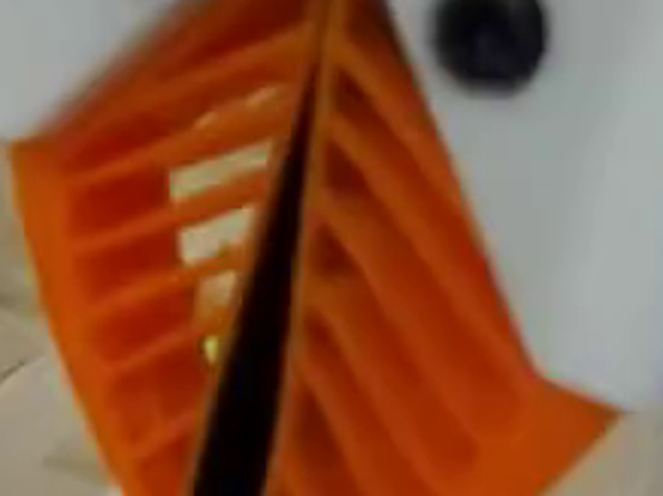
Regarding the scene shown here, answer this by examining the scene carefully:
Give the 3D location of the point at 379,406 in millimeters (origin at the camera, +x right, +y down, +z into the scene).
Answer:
(6, 19, 134)

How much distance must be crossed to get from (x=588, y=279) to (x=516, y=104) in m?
0.019

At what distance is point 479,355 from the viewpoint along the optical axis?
0.417ft

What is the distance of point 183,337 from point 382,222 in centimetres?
3.9

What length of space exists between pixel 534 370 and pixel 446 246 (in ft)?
0.056

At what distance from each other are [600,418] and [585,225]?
0.025 metres

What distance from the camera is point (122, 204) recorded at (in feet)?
0.513

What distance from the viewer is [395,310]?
130mm

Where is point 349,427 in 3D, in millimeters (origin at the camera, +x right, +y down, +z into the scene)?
(2, 23, 137)

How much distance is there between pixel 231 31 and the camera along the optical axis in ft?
0.453

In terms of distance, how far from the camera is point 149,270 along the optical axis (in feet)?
0.521

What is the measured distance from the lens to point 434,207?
0.412 ft

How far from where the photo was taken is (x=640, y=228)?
10.5 cm

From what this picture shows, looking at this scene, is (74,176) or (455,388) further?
(74,176)

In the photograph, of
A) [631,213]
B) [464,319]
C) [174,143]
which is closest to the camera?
[631,213]

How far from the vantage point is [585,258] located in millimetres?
108

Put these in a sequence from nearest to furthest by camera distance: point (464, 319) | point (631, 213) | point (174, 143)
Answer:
point (631, 213)
point (464, 319)
point (174, 143)

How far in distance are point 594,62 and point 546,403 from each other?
0.124 feet

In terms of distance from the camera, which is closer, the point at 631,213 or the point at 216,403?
the point at 631,213

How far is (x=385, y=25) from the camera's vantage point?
126mm

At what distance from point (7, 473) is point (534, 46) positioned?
32.8cm

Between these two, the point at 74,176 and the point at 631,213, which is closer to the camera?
the point at 631,213

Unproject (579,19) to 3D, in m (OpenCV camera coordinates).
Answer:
(0.024, -0.022, 0.105)
